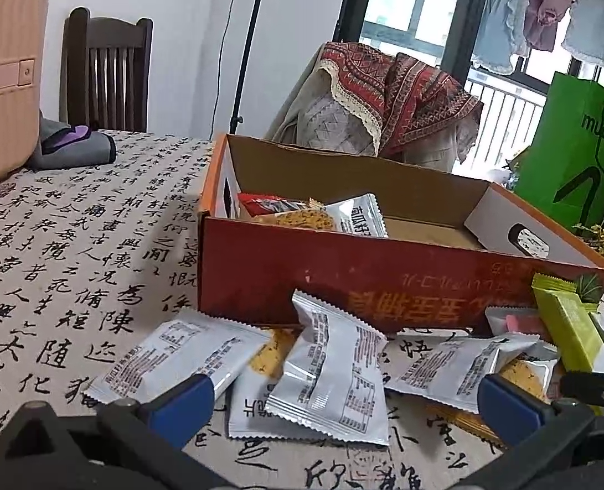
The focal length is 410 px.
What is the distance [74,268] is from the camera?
268 mm

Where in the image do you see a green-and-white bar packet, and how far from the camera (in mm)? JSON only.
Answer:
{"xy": [572, 333], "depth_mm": 218}

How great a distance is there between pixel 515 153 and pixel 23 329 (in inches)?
163.21

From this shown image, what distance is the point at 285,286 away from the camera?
9.28 inches

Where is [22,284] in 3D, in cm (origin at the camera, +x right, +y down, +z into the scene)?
(-19.6, 2.3, 23.9)

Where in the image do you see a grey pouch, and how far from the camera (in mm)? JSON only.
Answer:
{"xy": [73, 150], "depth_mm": 473}

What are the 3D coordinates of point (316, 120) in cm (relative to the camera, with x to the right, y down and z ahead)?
(3.6, -35.5, 114.1)

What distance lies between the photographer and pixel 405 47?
268.8 centimetres

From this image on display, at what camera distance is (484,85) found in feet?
10.94

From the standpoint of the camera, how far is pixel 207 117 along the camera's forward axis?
1.76m

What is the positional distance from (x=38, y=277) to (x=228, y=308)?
0.480ft

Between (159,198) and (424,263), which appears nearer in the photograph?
(424,263)

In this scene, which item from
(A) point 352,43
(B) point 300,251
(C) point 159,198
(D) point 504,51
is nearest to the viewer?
(B) point 300,251

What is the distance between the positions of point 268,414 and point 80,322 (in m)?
0.13

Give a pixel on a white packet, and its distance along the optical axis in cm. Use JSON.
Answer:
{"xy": [334, 377], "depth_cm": 18.9}

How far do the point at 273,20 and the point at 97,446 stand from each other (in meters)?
1.80

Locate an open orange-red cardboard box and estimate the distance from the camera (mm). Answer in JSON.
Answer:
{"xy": [406, 294], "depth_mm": 250}

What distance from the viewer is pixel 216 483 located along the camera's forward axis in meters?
0.06

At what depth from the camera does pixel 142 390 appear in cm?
17.4

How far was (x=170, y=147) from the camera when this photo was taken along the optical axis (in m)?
0.60

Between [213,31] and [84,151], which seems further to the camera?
[213,31]
